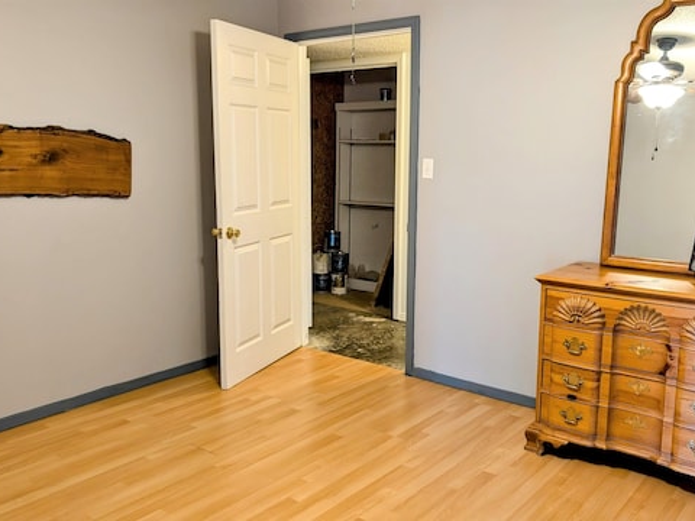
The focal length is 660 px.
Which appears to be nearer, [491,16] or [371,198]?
[491,16]

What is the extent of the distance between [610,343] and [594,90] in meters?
1.21

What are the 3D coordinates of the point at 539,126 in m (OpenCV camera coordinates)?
(0.95, -0.66, 3.21)

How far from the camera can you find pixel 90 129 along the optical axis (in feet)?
10.9

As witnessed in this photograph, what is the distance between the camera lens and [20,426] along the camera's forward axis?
10.4ft

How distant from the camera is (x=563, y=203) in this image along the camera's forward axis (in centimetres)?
317

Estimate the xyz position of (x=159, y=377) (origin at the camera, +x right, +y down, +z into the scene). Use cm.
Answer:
(-107, 66, 379)

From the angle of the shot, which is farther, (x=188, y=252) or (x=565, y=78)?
(x=188, y=252)

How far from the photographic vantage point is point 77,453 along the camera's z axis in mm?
2901

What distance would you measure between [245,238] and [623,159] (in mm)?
1997

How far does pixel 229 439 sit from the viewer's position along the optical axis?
120 inches

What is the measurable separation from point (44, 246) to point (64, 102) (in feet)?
2.29

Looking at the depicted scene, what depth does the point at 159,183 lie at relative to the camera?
367 cm

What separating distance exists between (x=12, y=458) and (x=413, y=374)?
2.09 metres

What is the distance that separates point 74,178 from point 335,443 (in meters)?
1.79

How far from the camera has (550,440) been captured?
9.21ft

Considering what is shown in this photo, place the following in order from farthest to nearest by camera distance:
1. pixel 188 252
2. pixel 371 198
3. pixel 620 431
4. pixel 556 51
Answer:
pixel 371 198, pixel 188 252, pixel 556 51, pixel 620 431

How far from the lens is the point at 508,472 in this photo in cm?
270

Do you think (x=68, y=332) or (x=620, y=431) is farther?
(x=68, y=332)

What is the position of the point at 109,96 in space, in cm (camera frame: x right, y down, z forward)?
(-120, -83, 338)

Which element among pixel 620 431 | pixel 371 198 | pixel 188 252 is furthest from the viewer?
pixel 371 198

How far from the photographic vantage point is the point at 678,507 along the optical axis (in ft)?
7.96

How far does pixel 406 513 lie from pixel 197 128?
2.46 meters
